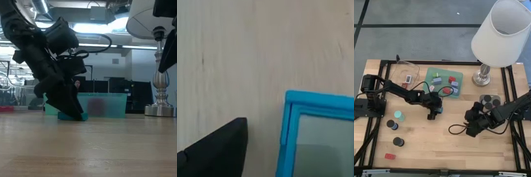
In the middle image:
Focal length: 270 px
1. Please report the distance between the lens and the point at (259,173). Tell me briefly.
Maybe 0.102 m.
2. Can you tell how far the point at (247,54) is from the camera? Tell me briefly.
Looks like 0.118 m.
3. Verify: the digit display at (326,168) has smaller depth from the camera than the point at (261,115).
yes
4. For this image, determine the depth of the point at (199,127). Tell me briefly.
0.110 m from the camera.
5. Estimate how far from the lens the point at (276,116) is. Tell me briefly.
The camera is 0.108 m from the point at (276,116).
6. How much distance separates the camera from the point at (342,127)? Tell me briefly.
Looks like 0.092 m.
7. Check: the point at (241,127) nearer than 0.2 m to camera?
yes
